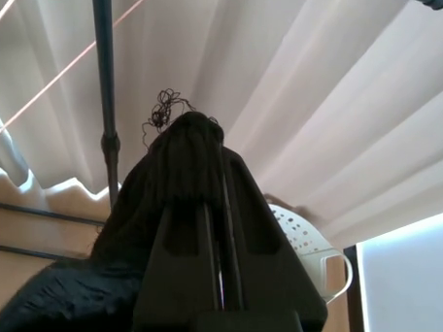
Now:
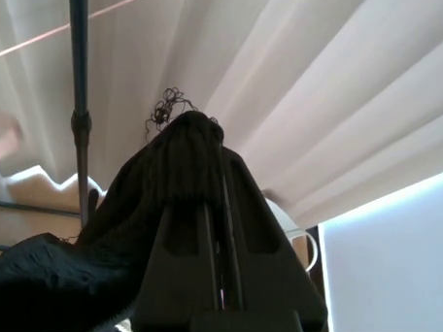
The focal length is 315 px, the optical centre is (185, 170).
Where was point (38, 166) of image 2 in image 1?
[74, 178]
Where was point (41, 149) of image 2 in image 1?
[77, 162]
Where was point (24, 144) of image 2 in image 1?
[62, 158]
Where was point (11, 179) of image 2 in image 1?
[50, 190]
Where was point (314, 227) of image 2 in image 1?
[351, 247]
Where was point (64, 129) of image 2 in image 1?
[99, 145]
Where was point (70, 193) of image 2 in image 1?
[104, 204]
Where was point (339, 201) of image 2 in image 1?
[378, 220]
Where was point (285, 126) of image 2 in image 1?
[315, 144]
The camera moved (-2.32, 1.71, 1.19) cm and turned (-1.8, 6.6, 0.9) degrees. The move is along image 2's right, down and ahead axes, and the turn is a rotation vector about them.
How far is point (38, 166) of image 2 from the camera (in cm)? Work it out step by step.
Same point in image 1: (74, 178)
Lens distortion: small
With the camera's turn undone = (74, 178) rotated by (1.8, -6.6, -0.9) degrees = (31, 170)
Shift in x = 31 - 38 = -7 px, too small to triangulate
Depth by eye ~ 126.0 cm
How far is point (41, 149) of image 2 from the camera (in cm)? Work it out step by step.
Same point in image 1: (77, 162)
Lens distortion: small
With the camera's turn undone = (77, 162) rotated by (1.8, -6.6, -0.9) degrees = (34, 154)
Shift in x = 34 - 41 = -7 px, too small to triangulate
Depth by eye ~ 104.3 cm
